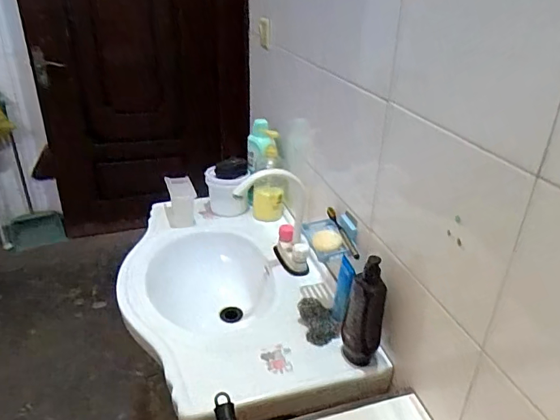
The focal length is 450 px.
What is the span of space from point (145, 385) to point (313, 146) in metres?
1.103

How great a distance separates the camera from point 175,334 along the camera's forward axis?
92.7cm

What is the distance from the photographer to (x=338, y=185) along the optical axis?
55.16 inches

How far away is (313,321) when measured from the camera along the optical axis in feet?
3.007

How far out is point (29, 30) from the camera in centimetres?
209.4

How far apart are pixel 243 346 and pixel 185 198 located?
57.5 cm

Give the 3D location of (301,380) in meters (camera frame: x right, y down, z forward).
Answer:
(0.040, 0.310, 0.825)

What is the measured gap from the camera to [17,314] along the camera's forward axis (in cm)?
205.2

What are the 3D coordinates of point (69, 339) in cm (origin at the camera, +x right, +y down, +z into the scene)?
(-88.7, 54.8, 196.3)

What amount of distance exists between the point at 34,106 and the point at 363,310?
7.088ft

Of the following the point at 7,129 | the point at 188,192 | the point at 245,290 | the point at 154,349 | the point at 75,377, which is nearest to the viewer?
the point at 154,349

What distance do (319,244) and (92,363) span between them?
1321 millimetres

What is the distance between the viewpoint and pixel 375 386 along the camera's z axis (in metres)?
0.825

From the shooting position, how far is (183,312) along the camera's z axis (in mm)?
1200

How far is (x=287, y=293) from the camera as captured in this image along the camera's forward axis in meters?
1.082

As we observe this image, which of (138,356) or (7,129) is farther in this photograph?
(7,129)

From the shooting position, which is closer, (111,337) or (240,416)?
(240,416)

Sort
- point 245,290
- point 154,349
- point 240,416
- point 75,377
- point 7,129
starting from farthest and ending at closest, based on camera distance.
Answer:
point 7,129 > point 75,377 > point 245,290 > point 154,349 > point 240,416

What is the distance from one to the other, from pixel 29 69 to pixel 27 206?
74.7cm

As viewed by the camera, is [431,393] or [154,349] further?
[154,349]

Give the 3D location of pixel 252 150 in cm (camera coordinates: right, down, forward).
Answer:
(-7.9, -17.5, 134.6)

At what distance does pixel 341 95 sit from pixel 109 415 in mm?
1333

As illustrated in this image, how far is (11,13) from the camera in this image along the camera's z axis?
6.948 feet
